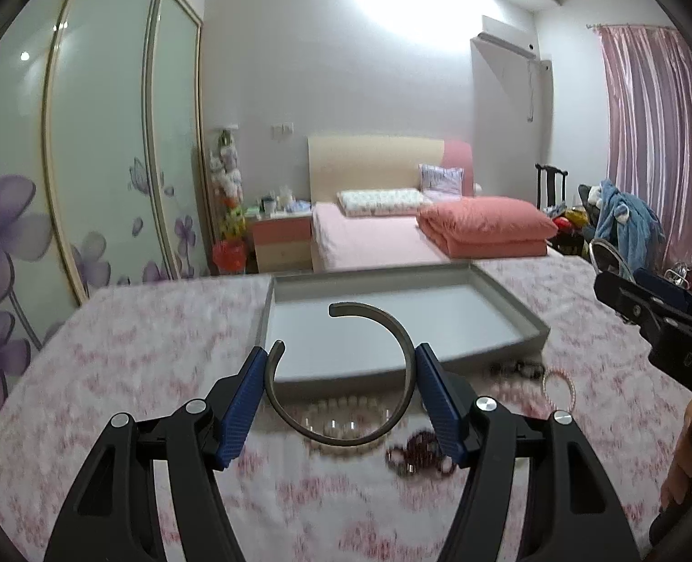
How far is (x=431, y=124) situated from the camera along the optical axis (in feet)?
6.89

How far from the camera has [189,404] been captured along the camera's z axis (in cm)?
6.9

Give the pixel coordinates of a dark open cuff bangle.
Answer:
(402, 342)

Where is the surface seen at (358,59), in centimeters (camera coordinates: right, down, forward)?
(11.3, -181.2, 176.5)

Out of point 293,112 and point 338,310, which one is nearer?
point 338,310

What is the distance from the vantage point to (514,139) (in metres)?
2.24

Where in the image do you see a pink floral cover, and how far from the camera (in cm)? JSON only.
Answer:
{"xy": [115, 347], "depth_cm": 28.1}

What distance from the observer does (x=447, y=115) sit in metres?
2.08

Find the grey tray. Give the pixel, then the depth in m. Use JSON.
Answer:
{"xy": [501, 301], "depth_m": 0.357}

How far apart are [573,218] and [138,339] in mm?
2634

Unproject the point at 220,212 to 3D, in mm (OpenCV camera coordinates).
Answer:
(-995, -541, 2028)

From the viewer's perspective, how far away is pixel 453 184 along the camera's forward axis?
2160mm

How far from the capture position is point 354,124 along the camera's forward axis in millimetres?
2022

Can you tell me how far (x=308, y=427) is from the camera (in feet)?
0.70

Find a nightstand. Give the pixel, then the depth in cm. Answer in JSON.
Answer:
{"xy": [281, 238], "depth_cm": 199.5}

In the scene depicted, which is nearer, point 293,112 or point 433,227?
point 433,227

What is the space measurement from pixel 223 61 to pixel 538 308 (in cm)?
252.7

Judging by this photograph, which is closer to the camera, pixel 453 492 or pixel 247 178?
pixel 453 492

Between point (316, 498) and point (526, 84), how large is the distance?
3515 mm

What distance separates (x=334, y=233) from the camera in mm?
1597

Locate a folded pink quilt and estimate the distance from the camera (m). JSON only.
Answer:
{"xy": [482, 224], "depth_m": 1.201}

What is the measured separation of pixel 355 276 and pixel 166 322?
0.29 metres
